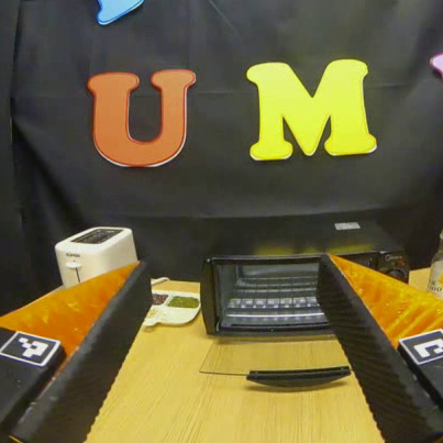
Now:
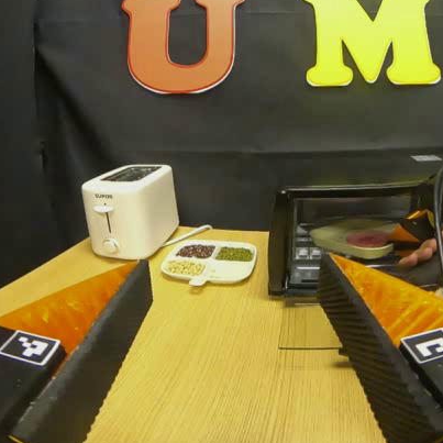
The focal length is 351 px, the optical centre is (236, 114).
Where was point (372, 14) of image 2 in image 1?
[311, 91]
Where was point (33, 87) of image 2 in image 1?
[11, 155]
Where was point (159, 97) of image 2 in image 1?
[122, 169]
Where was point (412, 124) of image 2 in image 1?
[350, 189]
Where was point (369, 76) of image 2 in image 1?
[308, 149]
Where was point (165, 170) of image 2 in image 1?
[126, 233]
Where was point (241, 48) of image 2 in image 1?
[192, 127]
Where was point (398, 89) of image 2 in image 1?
[336, 159]
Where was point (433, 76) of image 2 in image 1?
[369, 146]
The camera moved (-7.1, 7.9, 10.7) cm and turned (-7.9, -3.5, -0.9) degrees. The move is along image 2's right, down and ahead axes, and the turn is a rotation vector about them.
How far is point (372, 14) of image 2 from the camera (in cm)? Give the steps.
In image 1: (311, 91)
Lens distortion: too large to triangulate
Depth by eye: about 77.4 cm
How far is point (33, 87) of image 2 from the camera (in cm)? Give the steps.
In image 1: (11, 155)
Lens distortion: too large to triangulate
Depth by eye: about 77.1 cm
